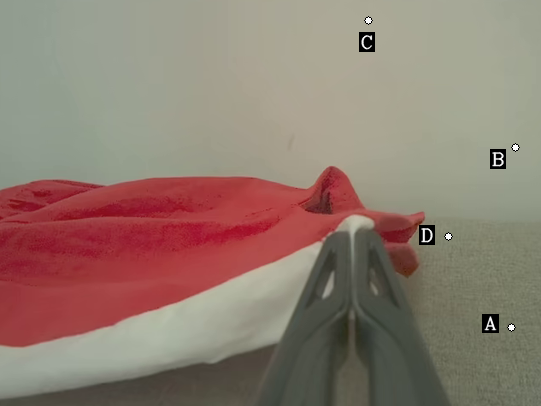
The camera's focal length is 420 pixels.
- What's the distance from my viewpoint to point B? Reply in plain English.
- Estimated at 15.2 inches.
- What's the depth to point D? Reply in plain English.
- I'd say 11.5 inches.
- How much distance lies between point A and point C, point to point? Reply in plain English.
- About 12.6 inches apart.
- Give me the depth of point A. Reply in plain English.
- That's 7.5 inches.
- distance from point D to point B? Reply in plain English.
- The distance is about 6.7 inches.
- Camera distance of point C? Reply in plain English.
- Roughly 15.8 inches.
